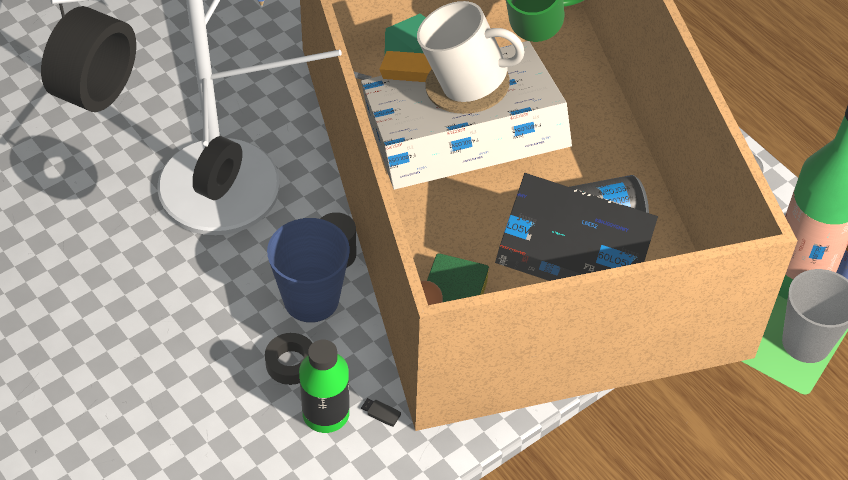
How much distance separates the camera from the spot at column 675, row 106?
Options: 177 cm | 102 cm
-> 177 cm
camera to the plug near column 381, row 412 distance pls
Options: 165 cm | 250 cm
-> 165 cm
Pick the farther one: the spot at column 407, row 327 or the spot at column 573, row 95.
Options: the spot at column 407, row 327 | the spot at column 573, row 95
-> the spot at column 573, row 95
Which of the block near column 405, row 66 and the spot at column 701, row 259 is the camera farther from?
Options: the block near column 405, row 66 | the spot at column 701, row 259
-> the block near column 405, row 66
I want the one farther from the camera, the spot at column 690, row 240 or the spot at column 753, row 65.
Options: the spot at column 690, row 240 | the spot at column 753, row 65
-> the spot at column 753, row 65
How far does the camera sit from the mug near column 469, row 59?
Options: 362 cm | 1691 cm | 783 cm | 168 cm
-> 168 cm
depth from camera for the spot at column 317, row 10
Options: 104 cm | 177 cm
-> 177 cm
